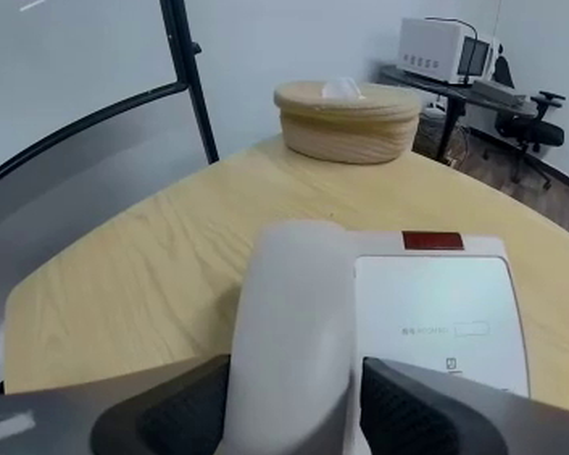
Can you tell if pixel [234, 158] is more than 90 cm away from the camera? no
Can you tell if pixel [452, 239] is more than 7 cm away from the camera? yes
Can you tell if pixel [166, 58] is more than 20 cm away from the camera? yes
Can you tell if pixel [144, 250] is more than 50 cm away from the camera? no
